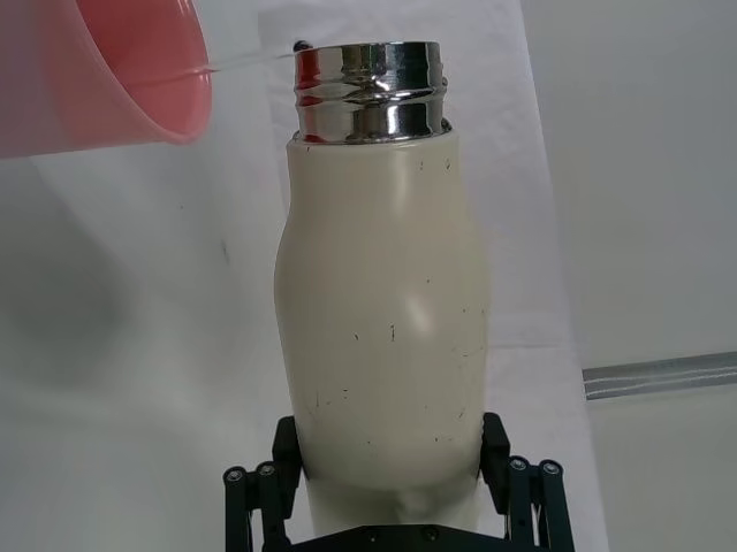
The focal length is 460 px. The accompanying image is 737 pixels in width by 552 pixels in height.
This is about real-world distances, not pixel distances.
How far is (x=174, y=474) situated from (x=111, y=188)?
14.9 centimetres

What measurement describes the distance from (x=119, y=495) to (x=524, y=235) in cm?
45.3

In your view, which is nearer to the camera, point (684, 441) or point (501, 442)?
point (501, 442)

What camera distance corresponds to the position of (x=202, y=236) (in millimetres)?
307

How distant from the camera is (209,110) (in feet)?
0.49

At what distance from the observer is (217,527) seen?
0.855ft

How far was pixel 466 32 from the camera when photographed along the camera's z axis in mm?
523

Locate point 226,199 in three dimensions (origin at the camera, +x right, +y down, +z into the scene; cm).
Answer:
(-11.6, -6.6, 35.6)

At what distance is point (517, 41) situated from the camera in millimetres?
518

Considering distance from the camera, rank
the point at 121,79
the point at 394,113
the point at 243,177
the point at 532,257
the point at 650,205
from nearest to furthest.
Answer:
the point at 394,113
the point at 121,79
the point at 243,177
the point at 532,257
the point at 650,205

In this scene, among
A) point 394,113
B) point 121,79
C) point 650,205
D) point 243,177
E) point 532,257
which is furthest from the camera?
point 650,205

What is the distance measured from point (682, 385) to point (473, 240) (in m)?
0.73

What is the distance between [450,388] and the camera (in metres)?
0.14

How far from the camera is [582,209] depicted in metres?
0.69

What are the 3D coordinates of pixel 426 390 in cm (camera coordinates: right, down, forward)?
(1.5, 3.1, 13.2)

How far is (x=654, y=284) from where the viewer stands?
68.4 cm

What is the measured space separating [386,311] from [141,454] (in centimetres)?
16.4

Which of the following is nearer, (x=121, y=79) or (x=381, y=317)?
(x=381, y=317)

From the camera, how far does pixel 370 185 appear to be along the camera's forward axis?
112 millimetres

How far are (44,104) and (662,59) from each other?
0.79m

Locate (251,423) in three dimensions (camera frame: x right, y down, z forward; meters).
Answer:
(-0.088, 0.101, 0.325)

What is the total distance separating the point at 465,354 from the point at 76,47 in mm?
123

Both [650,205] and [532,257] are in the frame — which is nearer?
[532,257]
